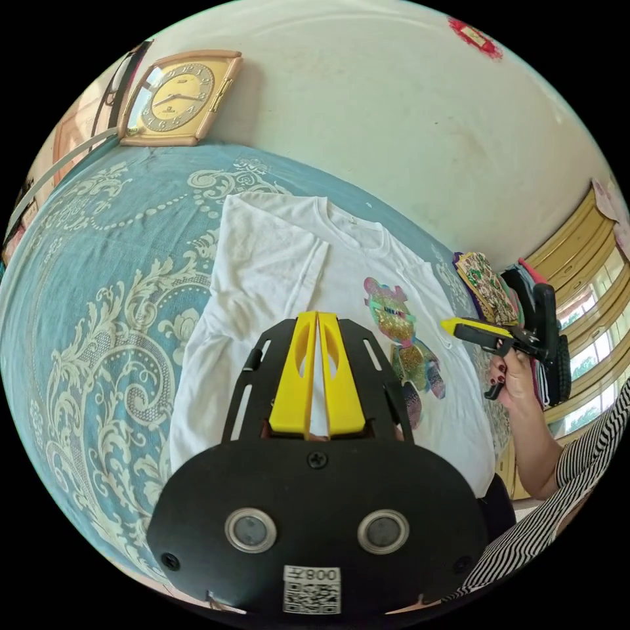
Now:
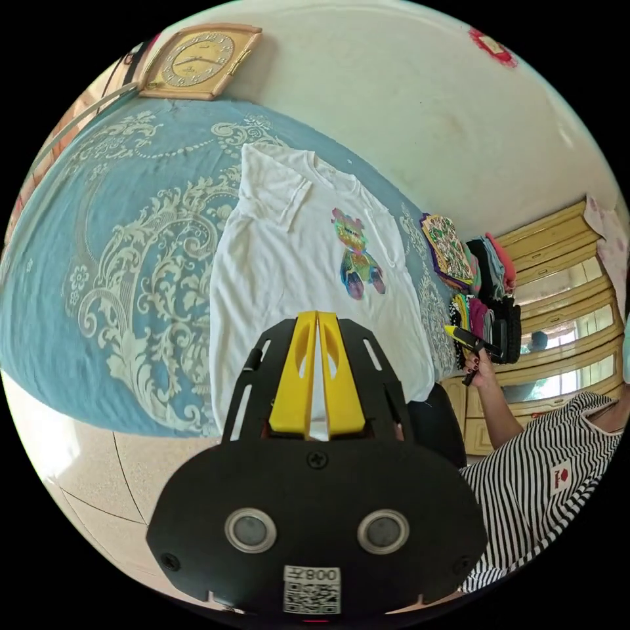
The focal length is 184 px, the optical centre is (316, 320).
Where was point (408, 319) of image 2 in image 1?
[470, 413]
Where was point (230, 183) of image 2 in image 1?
[199, 264]
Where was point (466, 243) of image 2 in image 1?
[502, 276]
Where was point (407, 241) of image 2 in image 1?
[451, 297]
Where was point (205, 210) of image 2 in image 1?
[155, 325]
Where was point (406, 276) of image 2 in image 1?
[462, 351]
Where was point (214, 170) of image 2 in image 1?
[177, 244]
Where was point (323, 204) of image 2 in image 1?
[350, 275]
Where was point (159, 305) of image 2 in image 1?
[117, 492]
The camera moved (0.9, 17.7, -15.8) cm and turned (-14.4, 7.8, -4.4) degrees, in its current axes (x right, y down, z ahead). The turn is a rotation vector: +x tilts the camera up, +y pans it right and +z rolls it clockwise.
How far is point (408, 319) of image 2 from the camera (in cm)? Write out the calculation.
Same point in image 1: (470, 413)
Lens distortion: too large to triangulate
Depth by eye ≈ 61.0 cm
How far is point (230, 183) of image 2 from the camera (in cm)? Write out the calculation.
Same point in image 1: (199, 264)
Lens distortion: too large to triangulate
Depth by eye ≈ 34.3 cm
